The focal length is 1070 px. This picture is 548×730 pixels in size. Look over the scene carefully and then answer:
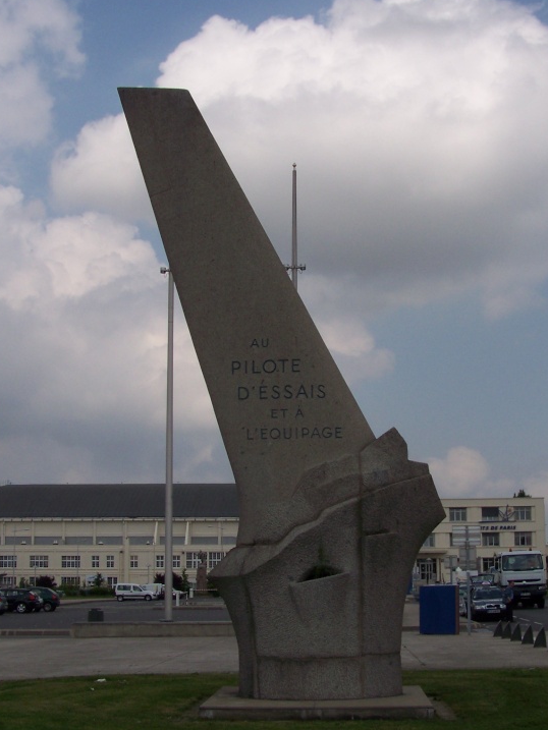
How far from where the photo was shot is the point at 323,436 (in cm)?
1240

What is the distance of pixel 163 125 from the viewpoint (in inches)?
515

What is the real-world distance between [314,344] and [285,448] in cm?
127

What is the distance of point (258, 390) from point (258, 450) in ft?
2.32

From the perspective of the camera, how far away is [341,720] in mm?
11287

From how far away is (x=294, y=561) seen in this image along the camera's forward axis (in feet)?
39.0

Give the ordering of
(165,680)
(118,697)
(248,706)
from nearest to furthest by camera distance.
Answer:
(248,706)
(118,697)
(165,680)

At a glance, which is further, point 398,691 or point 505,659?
point 505,659

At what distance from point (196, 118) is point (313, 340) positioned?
3100mm

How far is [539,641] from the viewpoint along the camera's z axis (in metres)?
23.6

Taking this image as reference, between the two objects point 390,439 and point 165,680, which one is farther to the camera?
point 165,680

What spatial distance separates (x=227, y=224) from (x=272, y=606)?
4508 mm

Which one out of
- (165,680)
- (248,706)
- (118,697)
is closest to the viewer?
(248,706)

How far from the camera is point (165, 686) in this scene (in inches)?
609

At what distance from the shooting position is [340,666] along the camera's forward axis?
11897mm

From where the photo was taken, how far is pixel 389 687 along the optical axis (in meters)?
12.1

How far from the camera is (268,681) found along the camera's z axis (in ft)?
39.4

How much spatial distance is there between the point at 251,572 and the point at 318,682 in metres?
1.44

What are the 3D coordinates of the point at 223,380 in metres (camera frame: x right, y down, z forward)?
(-0.60, 0.18, 12.67)

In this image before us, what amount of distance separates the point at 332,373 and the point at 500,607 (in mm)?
29656

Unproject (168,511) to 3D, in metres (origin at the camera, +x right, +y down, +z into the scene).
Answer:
(-3.18, 4.43, 32.31)

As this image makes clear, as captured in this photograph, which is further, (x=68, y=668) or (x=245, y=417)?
(x=68, y=668)

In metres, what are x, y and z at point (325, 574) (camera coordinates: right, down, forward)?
(0.58, 2.35, 11.93)
